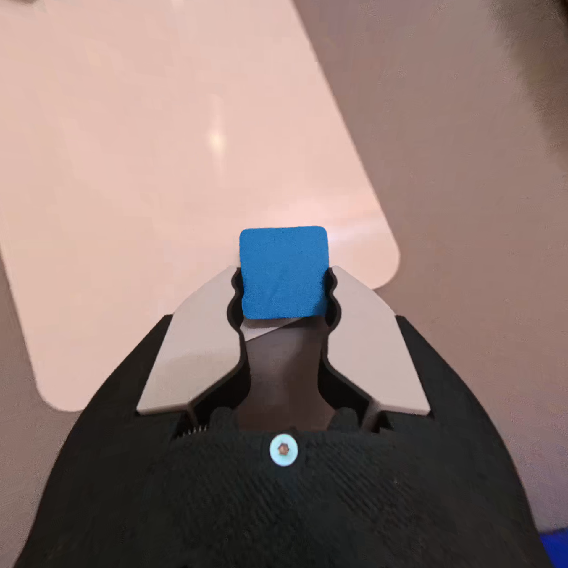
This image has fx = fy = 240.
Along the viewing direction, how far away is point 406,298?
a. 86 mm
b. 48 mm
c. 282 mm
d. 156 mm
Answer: d. 156 mm
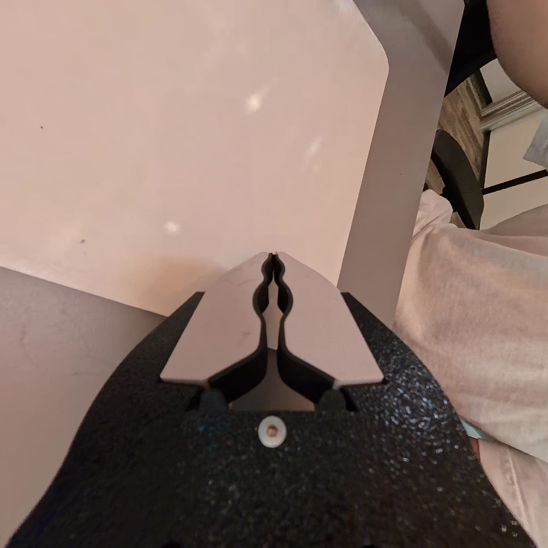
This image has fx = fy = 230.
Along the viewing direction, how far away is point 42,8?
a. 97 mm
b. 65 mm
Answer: a. 97 mm
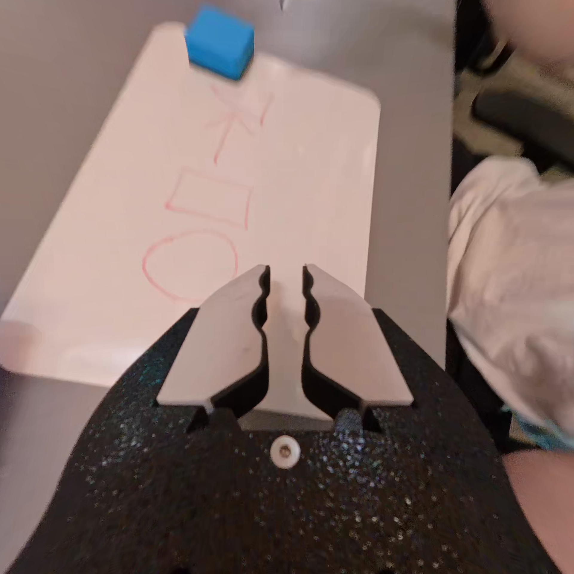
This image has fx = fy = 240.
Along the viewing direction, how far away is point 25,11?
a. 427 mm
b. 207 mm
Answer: b. 207 mm
